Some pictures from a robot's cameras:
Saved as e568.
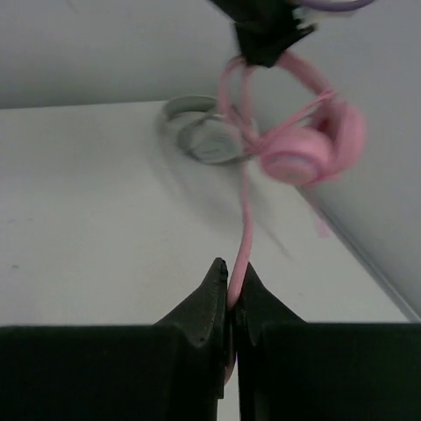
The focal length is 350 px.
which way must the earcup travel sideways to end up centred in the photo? left
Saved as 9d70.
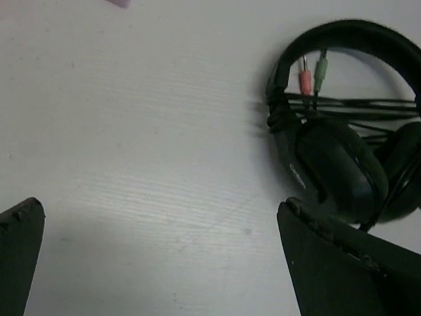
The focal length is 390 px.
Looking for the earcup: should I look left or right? right
